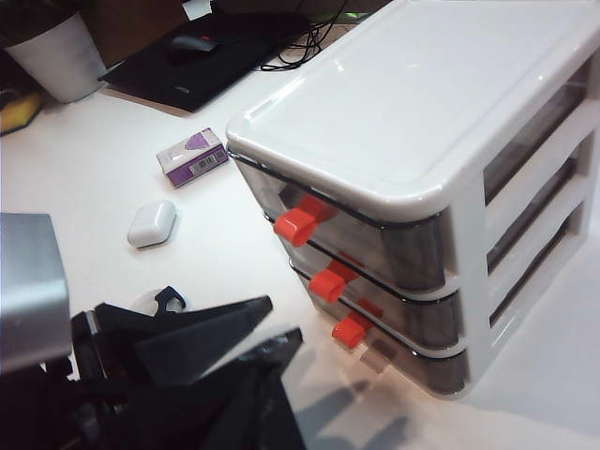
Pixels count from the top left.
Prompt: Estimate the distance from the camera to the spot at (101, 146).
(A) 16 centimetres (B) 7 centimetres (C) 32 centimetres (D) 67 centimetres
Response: D

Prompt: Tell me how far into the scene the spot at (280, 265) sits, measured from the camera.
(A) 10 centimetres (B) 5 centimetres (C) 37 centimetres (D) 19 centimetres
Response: C

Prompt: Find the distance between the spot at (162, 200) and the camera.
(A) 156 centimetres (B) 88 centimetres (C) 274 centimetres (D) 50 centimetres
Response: D

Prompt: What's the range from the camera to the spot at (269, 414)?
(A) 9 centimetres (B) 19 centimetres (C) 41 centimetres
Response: A

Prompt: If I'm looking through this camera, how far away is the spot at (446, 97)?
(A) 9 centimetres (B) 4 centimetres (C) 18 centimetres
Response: C

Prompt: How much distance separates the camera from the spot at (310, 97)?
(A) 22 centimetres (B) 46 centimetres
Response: A

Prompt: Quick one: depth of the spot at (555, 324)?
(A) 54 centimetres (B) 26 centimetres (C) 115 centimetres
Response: B

